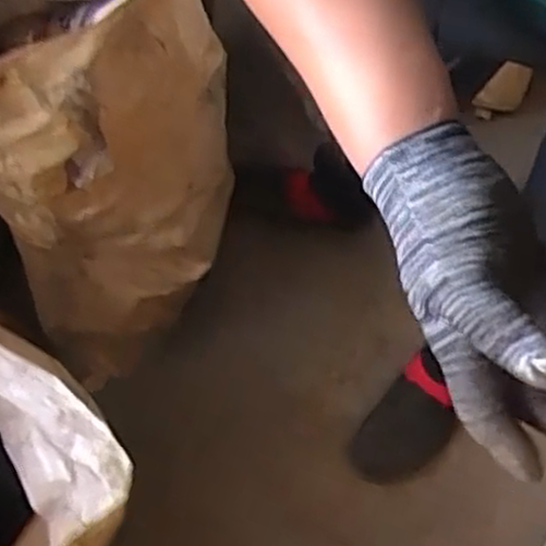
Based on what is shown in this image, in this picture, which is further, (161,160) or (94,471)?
(161,160)

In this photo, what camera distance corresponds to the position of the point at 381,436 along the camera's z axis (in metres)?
1.202

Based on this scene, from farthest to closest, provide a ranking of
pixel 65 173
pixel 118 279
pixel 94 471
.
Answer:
pixel 118 279
pixel 65 173
pixel 94 471

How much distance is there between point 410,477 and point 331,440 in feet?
0.398

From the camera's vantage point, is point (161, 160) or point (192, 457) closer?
point (161, 160)

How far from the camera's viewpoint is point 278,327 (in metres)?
1.258

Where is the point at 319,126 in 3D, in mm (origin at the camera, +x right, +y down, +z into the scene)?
(78, -243, 1411)

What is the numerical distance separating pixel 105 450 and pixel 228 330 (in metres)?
0.560

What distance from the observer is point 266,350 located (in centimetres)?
123.5

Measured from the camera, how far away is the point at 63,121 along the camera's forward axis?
800mm

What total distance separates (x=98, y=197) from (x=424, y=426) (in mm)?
585

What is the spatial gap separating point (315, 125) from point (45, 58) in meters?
0.707

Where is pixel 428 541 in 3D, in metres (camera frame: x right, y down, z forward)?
(0.219, 0.377, 1.199)

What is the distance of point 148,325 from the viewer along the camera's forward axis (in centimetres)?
116.6

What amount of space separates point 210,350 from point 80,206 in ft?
1.142

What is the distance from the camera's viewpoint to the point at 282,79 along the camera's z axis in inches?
54.41

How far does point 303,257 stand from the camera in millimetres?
1315

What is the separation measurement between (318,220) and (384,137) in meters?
0.915

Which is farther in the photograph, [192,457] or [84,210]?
[192,457]

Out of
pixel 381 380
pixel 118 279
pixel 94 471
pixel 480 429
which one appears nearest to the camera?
pixel 480 429

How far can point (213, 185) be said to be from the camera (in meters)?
1.056

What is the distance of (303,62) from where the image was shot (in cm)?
47.4

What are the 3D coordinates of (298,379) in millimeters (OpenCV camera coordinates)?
(36, 156, 1241)
